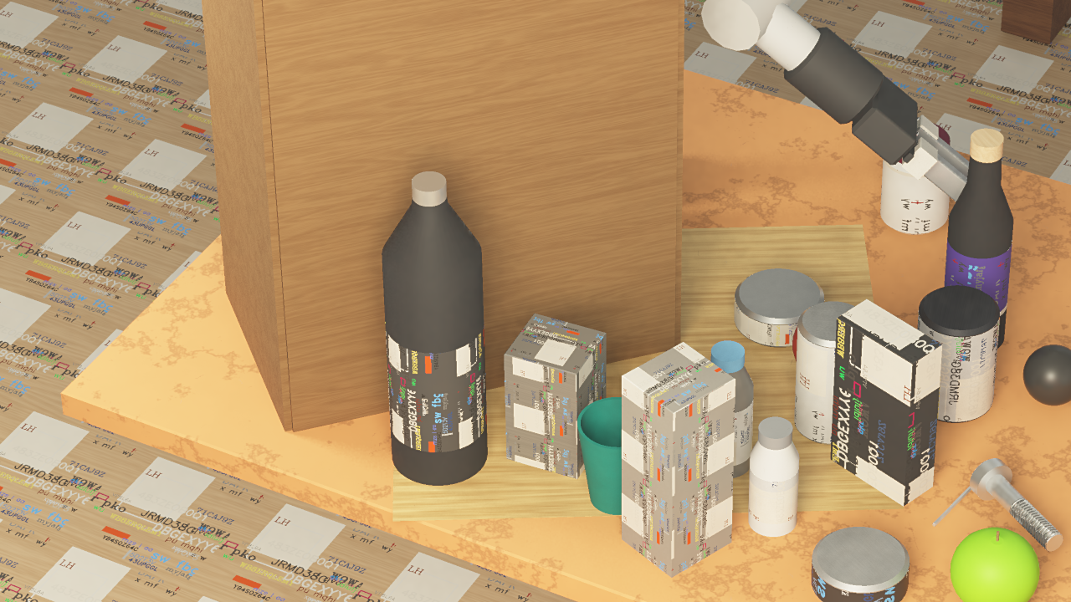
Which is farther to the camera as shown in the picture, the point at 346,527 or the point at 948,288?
the point at 346,527

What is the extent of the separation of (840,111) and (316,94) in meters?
0.53

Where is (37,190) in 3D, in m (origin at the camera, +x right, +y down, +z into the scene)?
(-0.640, -0.142, 4.860)

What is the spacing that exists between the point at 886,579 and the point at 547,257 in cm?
44.8

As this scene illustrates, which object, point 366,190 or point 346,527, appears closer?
point 366,190

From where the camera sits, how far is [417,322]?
10.877 feet

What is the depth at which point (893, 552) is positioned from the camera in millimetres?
3300

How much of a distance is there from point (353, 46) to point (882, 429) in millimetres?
584

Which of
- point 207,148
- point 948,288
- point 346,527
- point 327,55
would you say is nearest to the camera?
point 327,55

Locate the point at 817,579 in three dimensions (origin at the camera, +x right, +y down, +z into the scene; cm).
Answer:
(24.5, 24.3, 328.9)

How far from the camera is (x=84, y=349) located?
4604 millimetres

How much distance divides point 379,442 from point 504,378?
0.506 feet

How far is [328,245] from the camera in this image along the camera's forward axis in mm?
3374

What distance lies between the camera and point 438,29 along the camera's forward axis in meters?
3.27

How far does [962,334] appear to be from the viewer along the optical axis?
3421mm

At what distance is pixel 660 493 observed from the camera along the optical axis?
328.3cm

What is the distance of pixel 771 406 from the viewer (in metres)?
3.51
